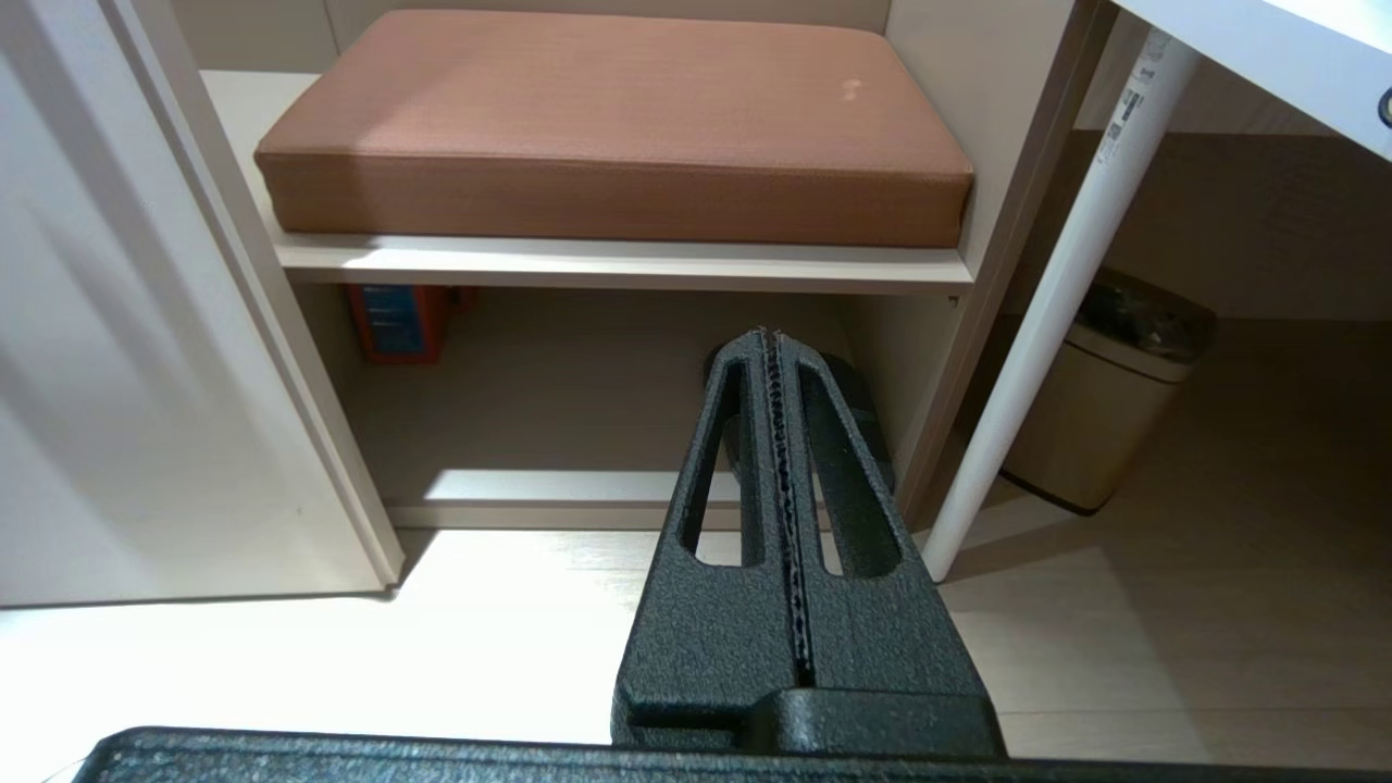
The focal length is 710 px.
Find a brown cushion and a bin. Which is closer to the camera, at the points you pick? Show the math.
Brown cushion: at (495, 123), depth ≈ 70.1 cm
Bin: at (1138, 338), depth ≈ 85.4 cm
Depths: 70.1 < 85.4
Answer: brown cushion
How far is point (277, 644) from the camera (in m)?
0.84
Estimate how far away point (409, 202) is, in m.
0.69
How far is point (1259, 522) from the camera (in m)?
1.04
